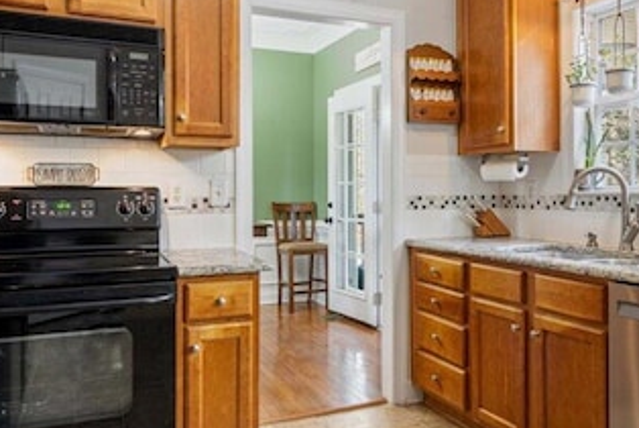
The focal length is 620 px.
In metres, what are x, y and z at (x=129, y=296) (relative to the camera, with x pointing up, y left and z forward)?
(-0.30, 0.68, 2.33)

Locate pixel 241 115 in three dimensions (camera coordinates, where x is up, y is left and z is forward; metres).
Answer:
(0.47, 0.36, 2.97)

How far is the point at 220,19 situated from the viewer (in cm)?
274

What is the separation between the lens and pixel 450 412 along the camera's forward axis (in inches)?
128

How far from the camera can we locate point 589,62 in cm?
301

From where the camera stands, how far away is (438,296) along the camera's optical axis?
3199mm

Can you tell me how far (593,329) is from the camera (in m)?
2.17

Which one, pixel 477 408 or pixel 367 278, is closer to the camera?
pixel 477 408

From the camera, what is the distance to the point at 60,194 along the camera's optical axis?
2527 millimetres

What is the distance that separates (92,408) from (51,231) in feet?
2.29

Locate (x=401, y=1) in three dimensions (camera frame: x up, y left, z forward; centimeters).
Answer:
(122, -48, 349)

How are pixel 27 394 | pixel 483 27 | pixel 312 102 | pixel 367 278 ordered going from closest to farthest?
pixel 27 394 < pixel 483 27 < pixel 367 278 < pixel 312 102

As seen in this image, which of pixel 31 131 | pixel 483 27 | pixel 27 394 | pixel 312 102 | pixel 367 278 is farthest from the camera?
pixel 312 102

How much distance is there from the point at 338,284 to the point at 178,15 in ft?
12.4

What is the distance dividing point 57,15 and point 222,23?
644mm

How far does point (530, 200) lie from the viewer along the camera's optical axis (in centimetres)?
347

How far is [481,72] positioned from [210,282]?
189cm

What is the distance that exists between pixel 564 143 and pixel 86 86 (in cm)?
233

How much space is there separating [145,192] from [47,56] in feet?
2.08

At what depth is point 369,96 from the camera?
17.9 ft

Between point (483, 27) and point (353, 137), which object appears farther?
point (353, 137)

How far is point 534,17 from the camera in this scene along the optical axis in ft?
10.3
